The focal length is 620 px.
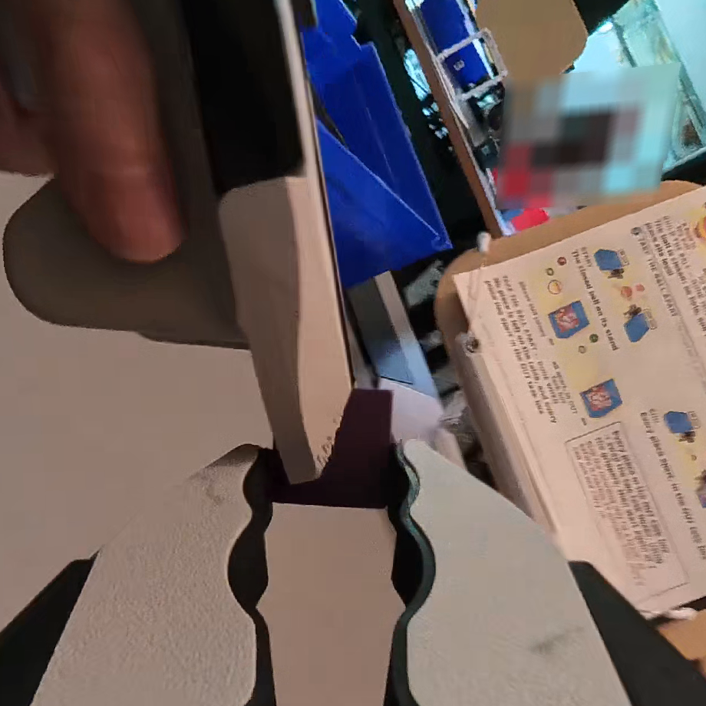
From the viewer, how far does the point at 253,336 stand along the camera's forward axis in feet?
0.364

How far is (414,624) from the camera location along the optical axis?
7.7 centimetres

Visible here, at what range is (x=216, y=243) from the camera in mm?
114

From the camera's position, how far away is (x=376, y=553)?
0.421 metres

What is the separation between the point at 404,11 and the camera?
2025mm

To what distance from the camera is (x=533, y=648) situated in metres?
0.074

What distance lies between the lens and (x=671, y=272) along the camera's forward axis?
0.497 m

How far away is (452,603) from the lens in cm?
8.1

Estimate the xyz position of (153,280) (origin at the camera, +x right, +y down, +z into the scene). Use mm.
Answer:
(-36, -11, 116)

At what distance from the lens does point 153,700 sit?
0.211 ft
